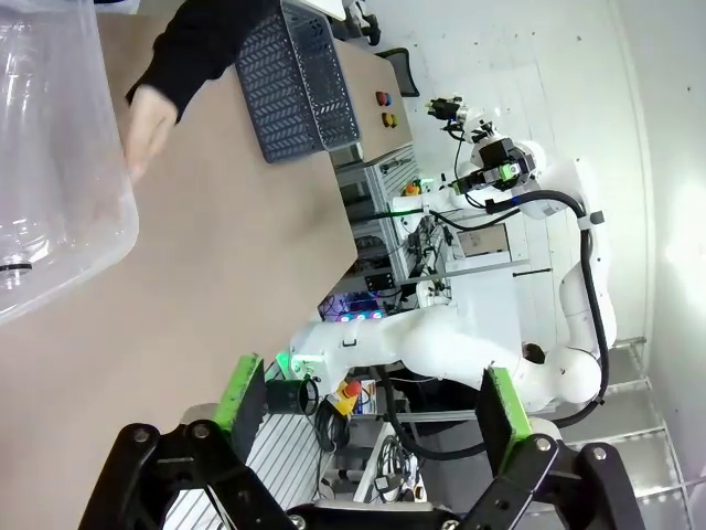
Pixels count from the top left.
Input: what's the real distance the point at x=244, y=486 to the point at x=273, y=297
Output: ~0.636 metres
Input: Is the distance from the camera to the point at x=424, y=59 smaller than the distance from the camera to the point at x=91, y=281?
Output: nope
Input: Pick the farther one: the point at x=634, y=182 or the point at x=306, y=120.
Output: the point at x=634, y=182
